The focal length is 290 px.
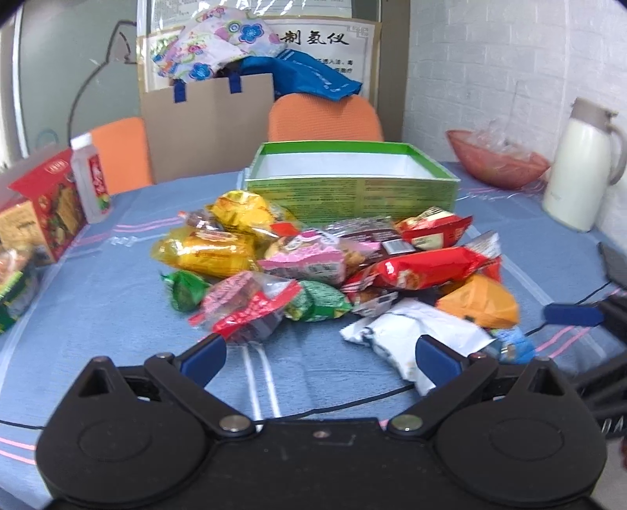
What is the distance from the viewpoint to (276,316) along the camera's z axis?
0.195 m

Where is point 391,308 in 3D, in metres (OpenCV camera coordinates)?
(0.051, 0.030, 0.210)

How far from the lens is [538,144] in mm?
521

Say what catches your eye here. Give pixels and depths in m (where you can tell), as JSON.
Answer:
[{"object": "pink bowl", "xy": [497, 161], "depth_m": 0.452}, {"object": "bottle", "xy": [92, 177], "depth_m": 0.351}, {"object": "red cracker box", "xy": [43, 208]}, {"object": "white packet", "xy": [411, 337]}, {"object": "white jug", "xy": [584, 173]}, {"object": "red clear packet", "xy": [247, 306]}]

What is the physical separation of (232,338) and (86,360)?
150 mm

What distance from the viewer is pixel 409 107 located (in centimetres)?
104.8

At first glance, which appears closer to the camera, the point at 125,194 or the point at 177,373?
the point at 177,373

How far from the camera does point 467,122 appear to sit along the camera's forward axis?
75.2cm

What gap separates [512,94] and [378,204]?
61.1 cm

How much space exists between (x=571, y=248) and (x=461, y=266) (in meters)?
0.324

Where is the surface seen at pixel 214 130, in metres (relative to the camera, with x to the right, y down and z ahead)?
(-0.323, -0.411, 0.766)

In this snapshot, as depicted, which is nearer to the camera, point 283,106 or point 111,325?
point 111,325

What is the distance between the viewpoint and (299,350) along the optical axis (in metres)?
0.211

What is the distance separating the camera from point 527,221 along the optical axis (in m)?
0.401

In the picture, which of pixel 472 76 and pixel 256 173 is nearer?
pixel 256 173

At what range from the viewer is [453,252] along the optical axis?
0.672 ft

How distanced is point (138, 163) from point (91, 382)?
0.928 metres

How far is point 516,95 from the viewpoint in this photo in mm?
534
